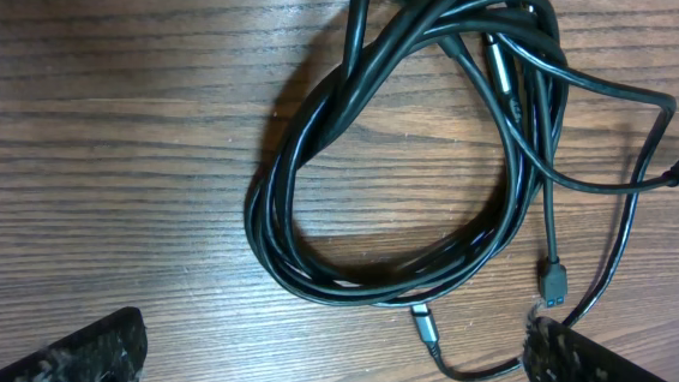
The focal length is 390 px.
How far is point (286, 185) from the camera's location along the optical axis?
14.0 centimetres

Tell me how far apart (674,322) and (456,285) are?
0.238 m

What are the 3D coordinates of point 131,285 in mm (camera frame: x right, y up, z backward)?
(-90, -41, -167)

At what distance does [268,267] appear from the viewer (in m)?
0.163

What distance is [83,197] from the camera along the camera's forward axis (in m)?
0.144

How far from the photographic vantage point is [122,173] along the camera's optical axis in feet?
0.471

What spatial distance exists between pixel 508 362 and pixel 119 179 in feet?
0.875

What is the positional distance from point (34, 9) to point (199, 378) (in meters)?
0.178

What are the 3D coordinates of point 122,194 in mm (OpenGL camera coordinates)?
(-82, -1, -147)

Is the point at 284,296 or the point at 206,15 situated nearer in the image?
the point at 206,15

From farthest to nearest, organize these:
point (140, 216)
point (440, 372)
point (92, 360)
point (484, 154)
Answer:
point (440, 372) > point (484, 154) > point (140, 216) > point (92, 360)

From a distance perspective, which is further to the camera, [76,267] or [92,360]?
[76,267]

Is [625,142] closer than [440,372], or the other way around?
[625,142]

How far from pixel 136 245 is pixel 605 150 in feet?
0.741

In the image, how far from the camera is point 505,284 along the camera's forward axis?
228mm

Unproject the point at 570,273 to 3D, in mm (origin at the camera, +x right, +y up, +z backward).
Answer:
(143, -51, -239)

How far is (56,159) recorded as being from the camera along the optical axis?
0.445 feet

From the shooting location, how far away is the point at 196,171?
15.0 centimetres

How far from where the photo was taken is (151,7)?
12.1 cm

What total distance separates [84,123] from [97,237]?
4.7cm

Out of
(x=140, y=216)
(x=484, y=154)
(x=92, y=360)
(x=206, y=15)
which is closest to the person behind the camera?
(x=92, y=360)

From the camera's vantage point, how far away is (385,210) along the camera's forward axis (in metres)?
0.181
